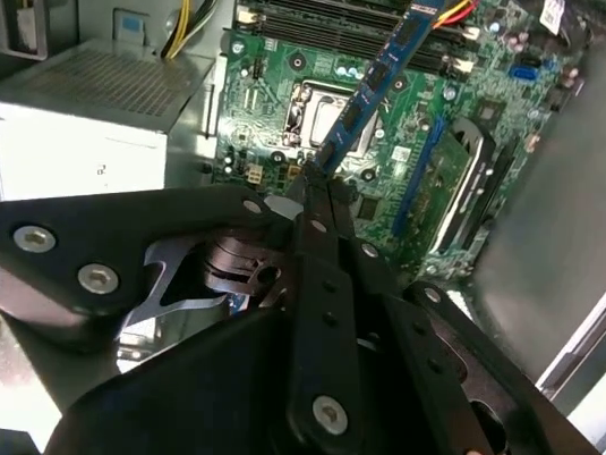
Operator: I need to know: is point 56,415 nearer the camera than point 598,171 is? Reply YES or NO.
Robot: YES
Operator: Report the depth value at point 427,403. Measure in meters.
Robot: 0.074 m
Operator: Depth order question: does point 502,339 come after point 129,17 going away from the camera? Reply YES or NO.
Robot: YES
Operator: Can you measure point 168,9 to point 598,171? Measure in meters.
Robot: 0.305 m
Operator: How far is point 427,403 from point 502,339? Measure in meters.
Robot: 0.324 m
